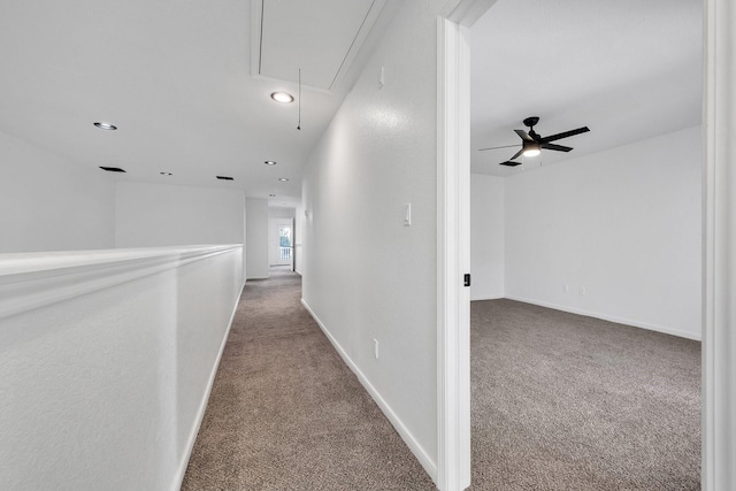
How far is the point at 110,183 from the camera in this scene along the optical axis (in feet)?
18.9

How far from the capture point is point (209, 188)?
671 cm

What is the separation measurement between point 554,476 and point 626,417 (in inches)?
32.7

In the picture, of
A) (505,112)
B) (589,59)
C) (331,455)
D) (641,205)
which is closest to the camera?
(331,455)

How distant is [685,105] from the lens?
272cm

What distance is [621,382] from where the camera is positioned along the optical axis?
217 centimetres

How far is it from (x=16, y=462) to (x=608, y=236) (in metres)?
5.28

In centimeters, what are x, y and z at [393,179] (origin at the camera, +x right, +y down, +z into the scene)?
(15, -38, 166)

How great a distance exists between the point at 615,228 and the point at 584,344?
1.93m

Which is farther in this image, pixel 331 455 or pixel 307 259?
pixel 307 259

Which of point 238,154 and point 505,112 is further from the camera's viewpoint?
point 238,154

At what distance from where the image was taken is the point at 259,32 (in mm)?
1713

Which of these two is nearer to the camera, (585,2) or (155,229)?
(585,2)

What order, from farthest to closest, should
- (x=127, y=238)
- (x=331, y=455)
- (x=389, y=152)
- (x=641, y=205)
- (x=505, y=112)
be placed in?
(x=127, y=238) → (x=641, y=205) → (x=505, y=112) → (x=389, y=152) → (x=331, y=455)

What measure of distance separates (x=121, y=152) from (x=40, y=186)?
1.12 metres

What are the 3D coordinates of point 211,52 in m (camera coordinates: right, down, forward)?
(-1.05, -1.30, 1.93)

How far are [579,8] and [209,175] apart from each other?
5704 millimetres

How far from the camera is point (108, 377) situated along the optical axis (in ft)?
2.19

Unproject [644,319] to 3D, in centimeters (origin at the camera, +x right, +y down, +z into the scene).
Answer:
(348, 93, 362)

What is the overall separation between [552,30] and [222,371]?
3335 mm

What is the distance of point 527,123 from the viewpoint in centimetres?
309

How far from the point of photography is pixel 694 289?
3.24 metres

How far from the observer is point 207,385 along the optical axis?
1.90 m
